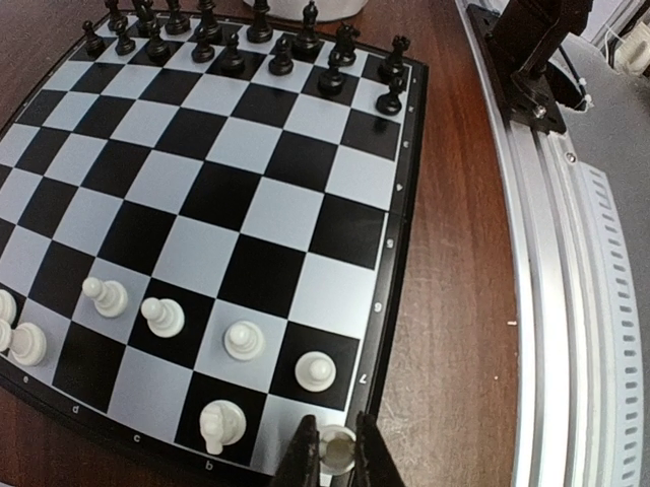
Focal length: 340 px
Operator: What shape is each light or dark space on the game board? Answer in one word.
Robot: Square
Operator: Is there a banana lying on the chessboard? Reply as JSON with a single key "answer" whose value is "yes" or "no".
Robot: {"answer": "no"}
Operator: Farther one, pixel (502, 182) or pixel (315, 180)?
Robot: The more distant is pixel (502, 182).
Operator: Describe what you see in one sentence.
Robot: A chessboard with black and white pieces sits on a brown wooden surface, with a dark gripper over the near corner and a metal rail to the right.
